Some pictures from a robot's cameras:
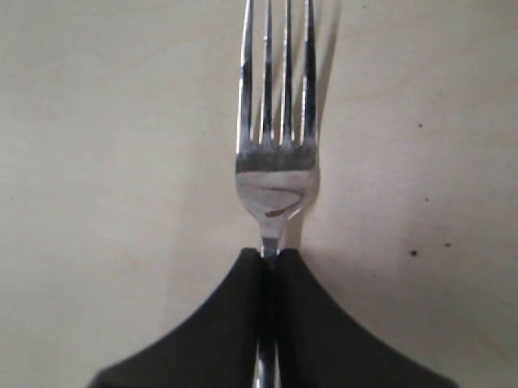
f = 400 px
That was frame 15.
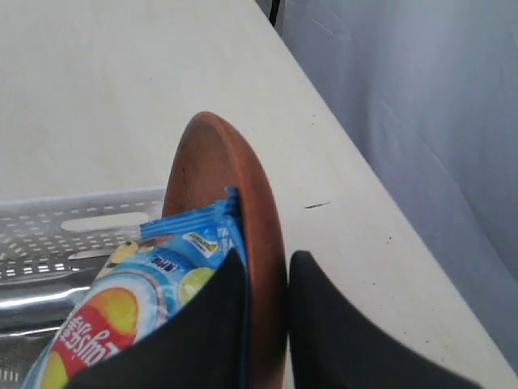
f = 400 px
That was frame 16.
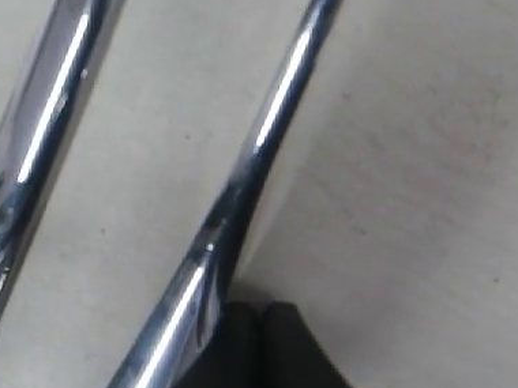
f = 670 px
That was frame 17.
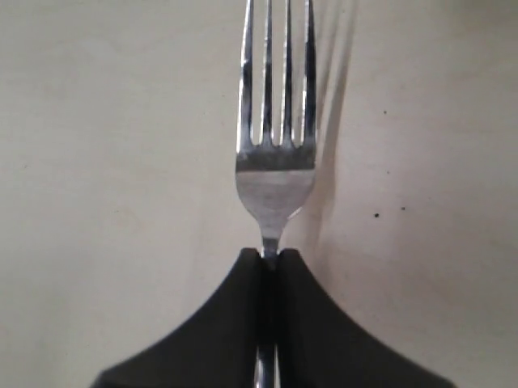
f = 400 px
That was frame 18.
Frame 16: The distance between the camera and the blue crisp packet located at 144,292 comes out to 0.119 m.
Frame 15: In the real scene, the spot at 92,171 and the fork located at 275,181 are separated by 0.082 m, point to point.
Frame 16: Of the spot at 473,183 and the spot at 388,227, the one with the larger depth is the spot at 473,183.
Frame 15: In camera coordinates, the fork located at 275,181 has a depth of 0.123 m.
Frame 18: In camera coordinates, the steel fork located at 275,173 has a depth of 0.123 m.
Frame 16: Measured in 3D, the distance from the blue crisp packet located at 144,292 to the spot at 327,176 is 0.271 m.
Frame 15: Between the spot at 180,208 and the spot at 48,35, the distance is 0.106 m.
